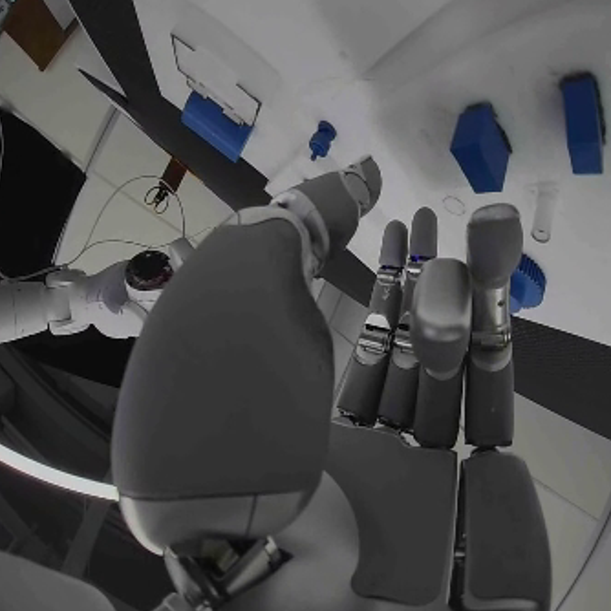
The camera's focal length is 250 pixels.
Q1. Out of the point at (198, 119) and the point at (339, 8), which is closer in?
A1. That's the point at (339, 8).

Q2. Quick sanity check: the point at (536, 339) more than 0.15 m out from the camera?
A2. Yes

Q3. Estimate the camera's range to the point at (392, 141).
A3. Depth: 0.110 m.

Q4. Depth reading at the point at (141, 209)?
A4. Depth: 1.258 m.

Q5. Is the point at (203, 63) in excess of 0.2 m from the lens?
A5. No

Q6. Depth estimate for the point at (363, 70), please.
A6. The point at (363, 70) sits about 0.079 m away.

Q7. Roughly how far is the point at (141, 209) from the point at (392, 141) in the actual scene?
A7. Around 1.584 m, point to point.

